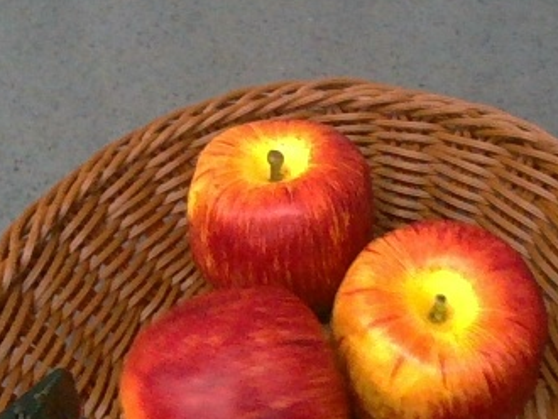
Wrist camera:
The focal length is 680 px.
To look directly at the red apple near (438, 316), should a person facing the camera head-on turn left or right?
left
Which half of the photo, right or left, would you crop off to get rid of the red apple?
right
